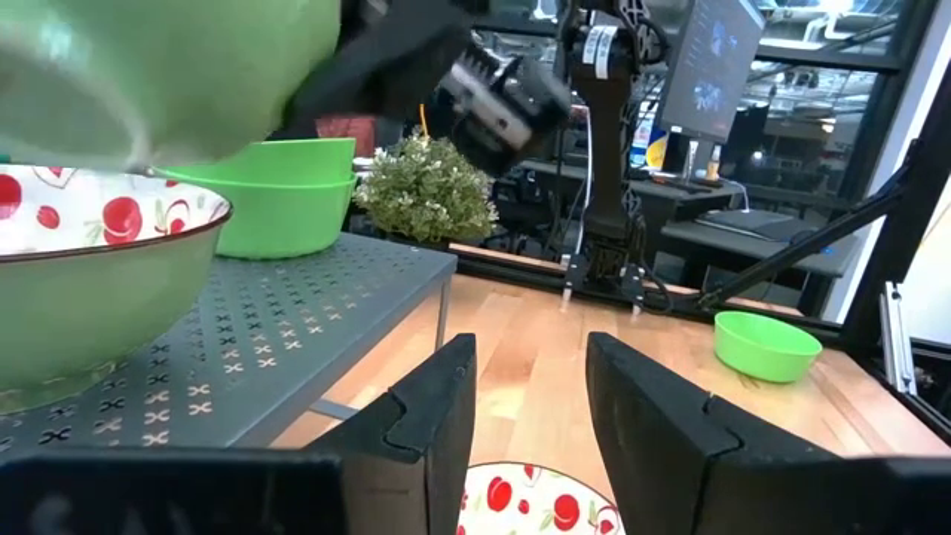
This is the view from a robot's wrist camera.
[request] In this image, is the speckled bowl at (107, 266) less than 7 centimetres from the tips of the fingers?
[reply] No
